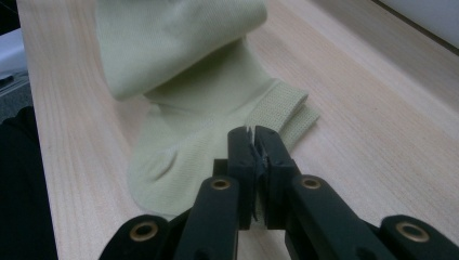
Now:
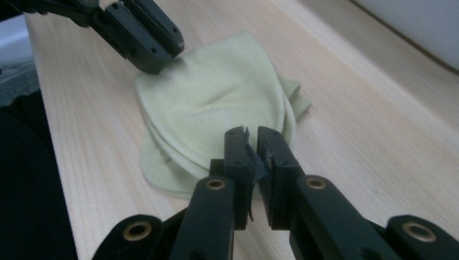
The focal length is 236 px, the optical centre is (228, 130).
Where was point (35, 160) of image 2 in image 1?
[36, 175]
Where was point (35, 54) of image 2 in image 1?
[29, 67]
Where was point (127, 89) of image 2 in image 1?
[123, 103]
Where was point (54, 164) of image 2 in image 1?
hidden
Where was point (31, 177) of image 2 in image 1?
[32, 192]
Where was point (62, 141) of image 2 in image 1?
[53, 162]
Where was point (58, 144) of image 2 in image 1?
[49, 166]
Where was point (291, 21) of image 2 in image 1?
[303, 23]
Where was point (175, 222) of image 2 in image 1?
on the gripper
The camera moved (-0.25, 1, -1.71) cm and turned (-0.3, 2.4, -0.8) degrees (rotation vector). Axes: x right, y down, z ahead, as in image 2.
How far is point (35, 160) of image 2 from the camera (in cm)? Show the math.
Match in image 1: (36, 175)
Lens distortion: small
Without the rotation = (36, 175) rotated by (0.3, -2.4, 0.8) degrees = (19, 172)
Shift in x = 19 - 35 = -16 px
Pixels from centre = 19 - 228 = -209 px
Depth = (focal length * move right - pixels from centre * move ahead) / shift = (236 * (-0.25) - (-209) * (-1.71)) / (-16) = (-59 - 357.39) / (-16) = -416.39 / (-16) = 26.0 cm
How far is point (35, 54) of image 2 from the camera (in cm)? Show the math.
Match in image 1: (29, 67)
Lens distortion: small
Without the rotation = (29, 67) rotated by (0.3, -2.4, 0.8) degrees = (12, 60)
Shift in x = 12 - 35 = -23 px
Pixels from centre = 12 - 228 = -216 px
Depth = (focal length * move right - pixels from centre * move ahead) / shift = (236 * (-0.25) - (-216) * (-1.71)) / (-23) = (-59 - 369.36) / (-23) = -428.36 / (-23) = 18.6 cm
